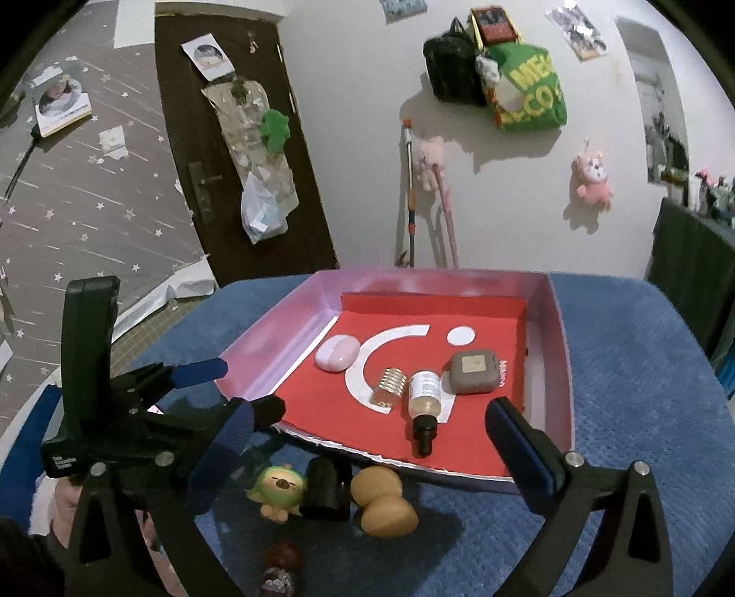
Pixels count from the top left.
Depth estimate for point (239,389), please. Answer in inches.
11 in.
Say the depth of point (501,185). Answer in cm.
107 cm.
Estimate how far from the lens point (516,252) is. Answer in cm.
122 cm.
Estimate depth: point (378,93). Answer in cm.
103 cm.
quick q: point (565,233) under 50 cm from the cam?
No.
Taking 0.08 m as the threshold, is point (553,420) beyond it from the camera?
Yes.
